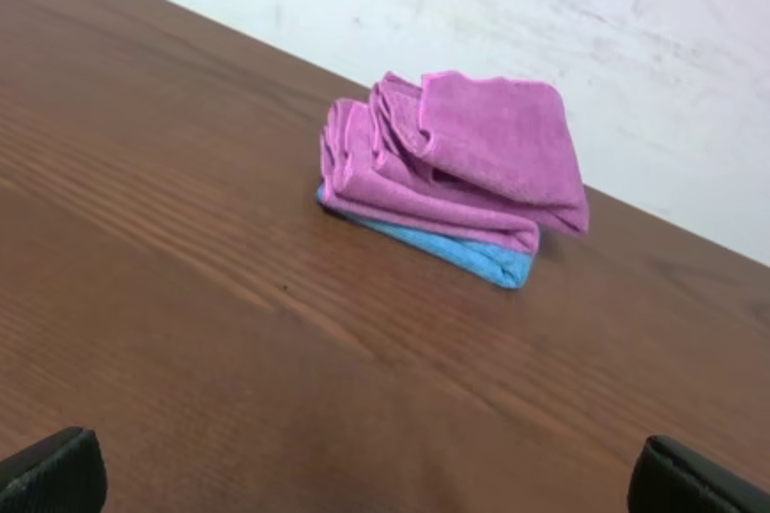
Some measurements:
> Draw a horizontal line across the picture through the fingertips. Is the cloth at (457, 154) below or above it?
The cloth at (457, 154) appears above the fingertips in the picture.
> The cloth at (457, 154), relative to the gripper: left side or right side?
Right for the cloth at (457, 154).
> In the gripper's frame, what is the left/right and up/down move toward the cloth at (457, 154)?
Go 2.3 inches right and 1.0 inches down.
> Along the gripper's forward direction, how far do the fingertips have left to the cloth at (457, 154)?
10.8 inches ahead.
